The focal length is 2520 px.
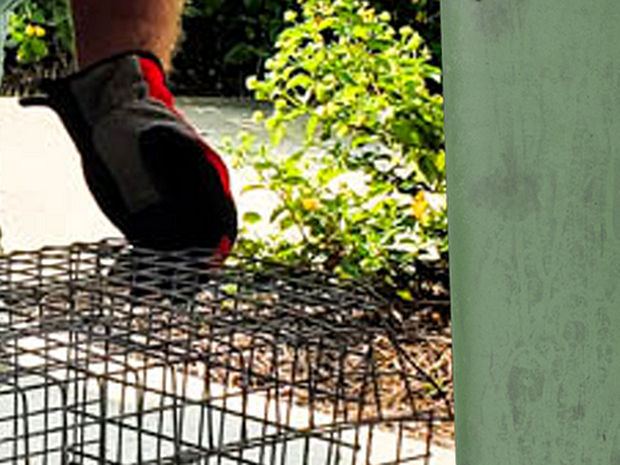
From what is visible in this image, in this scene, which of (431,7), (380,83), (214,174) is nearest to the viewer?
(214,174)

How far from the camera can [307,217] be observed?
16.8ft

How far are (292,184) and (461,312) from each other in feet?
8.90

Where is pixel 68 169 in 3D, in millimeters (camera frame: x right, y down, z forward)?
(-637, -167, 6631)

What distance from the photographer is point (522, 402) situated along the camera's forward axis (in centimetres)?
239

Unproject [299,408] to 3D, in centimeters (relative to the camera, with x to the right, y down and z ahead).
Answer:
(-2, 29, 417)

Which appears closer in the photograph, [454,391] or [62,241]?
[454,391]

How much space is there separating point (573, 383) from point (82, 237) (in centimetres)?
356

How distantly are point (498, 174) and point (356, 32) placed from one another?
2.87 m

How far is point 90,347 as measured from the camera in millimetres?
2712

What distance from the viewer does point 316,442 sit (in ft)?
14.2

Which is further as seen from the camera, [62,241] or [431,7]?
[431,7]

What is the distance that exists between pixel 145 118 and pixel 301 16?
454cm

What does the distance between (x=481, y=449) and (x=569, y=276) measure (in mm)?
224

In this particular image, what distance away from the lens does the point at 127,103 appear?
3134 millimetres

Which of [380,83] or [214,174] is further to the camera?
[380,83]

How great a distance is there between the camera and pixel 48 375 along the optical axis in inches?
95.5

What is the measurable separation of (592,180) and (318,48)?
3.04 meters

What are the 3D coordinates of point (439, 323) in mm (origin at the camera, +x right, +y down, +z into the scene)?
(259, 182, 5065)

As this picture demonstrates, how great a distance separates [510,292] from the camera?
2.38m

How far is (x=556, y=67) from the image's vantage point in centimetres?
229

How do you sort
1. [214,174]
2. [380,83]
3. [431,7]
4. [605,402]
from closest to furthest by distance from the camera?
1. [605,402]
2. [214,174]
3. [380,83]
4. [431,7]

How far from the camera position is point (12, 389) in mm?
2419
